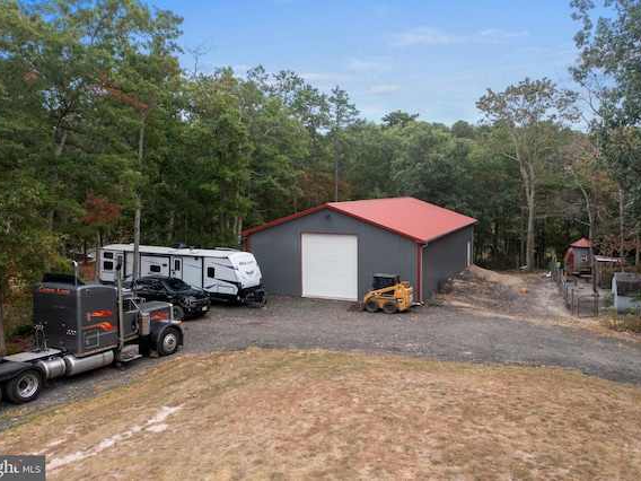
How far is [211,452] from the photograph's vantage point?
677cm

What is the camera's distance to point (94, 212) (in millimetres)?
19883

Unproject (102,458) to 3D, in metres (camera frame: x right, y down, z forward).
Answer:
(-3.05, 3.05, 6.97)

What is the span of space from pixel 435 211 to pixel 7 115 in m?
25.4

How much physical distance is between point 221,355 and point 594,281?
22064 millimetres

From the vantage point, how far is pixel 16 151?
41.4 feet

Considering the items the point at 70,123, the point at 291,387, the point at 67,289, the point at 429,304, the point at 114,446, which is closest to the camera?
the point at 114,446

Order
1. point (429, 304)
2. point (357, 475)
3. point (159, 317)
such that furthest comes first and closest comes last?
point (429, 304) > point (159, 317) > point (357, 475)

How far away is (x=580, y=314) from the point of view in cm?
2047

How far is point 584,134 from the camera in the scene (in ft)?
113

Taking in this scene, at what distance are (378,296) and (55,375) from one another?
37.5ft

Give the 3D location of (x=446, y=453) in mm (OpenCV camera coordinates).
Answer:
(1663, 2809, 6517)

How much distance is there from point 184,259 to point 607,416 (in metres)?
17.1

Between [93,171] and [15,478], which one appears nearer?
[15,478]

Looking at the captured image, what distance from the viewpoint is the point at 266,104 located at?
1193 inches

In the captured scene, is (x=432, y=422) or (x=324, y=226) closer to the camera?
(x=432, y=422)

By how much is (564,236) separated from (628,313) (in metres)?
30.5

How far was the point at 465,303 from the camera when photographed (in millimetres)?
21572

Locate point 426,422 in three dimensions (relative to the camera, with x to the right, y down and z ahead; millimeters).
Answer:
(1613, 2783, 7541)

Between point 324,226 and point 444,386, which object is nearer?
point 444,386

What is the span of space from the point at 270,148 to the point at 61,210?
1397cm

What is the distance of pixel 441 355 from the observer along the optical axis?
42.4ft

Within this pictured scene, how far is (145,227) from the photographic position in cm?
3161
